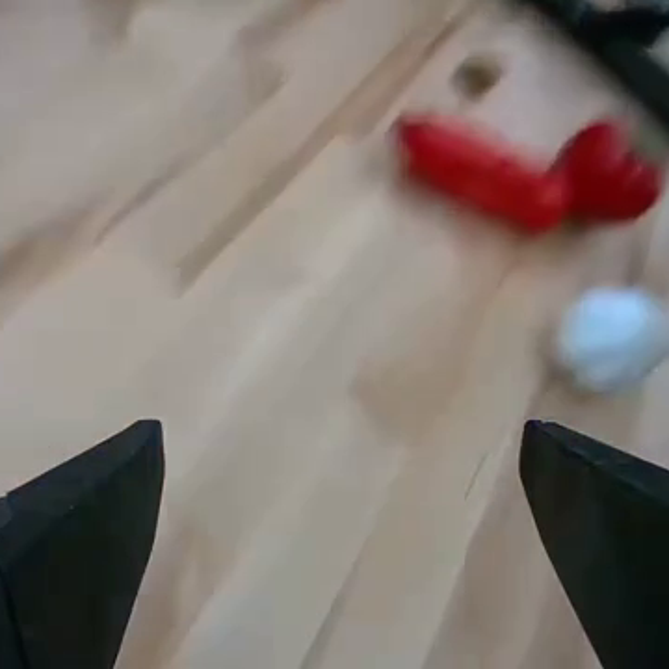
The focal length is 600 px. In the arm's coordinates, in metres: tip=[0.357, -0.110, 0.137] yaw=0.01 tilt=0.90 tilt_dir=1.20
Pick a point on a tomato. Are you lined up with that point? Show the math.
Tomato: at (614, 171)
Spot straight below the gripper: (155, 545)
Gap right in the picture ≈ 0.245 m
Gap up in the picture ≈ 0.227 m
Picture right, in the arm's axes = (cos(yaw), sin(yaw)) = (cos(0.01), sin(0.01)) = (1.000, 0.010)
Picture up, in the arm's axes = (-sin(yaw), cos(yaw)) = (-0.010, 1.000)
Move = gap right × picture right + gap up × picture up = 0.245 × (1.000, 0.010) + 0.227 × (-0.010, 1.000) = (0.243, 0.229) m
Target = tip + move = (0.357, -0.110) + (0.243, 0.229) = (0.600, 0.119) m
Distance to move = √(0.243² + 0.229²) = 0.334 m
Lined up (within 0.02 m)? 0.334 ≥ 0.02, so no
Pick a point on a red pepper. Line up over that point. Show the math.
Red pepper: at (491, 171)
Spot straight below the gripper: (155, 545)
Gap right in the picture ≈ 0.169 m
Gap up in the picture ≈ 0.218 m
Picture right, in the arm's axes = (cos(yaw), sin(yaw)) = (cos(0.01), sin(0.01)) = (1.000, 0.010)
Picture up, in the arm's axes = (-sin(yaw), cos(yaw)) = (-0.010, 1.000)
Move = gap right × picture right + gap up × picture up = 0.169 × (1.000, 0.010) + 0.218 × (-0.010, 1.000) = (0.167, 0.220) m
Target = tip + move = (0.357, -0.110) + (0.167, 0.220) = (0.524, 0.110) m
Distance to move = √(0.167² + 0.220²) = 0.276 m
Lined up before the move (within 0.02 m)? 0.276 ≥ 0.02, so no
